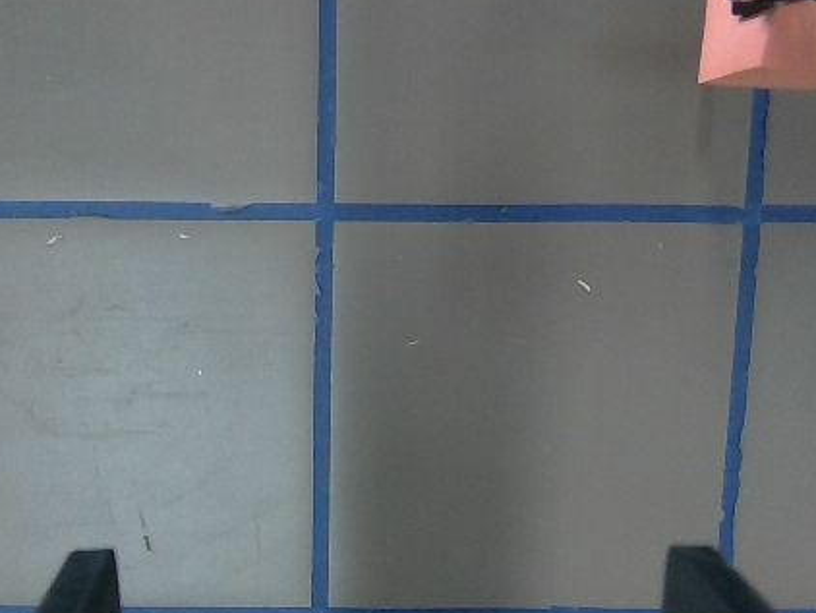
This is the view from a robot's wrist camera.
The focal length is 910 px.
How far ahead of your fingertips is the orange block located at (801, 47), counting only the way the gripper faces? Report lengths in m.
0.267
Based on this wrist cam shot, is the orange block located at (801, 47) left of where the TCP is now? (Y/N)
N
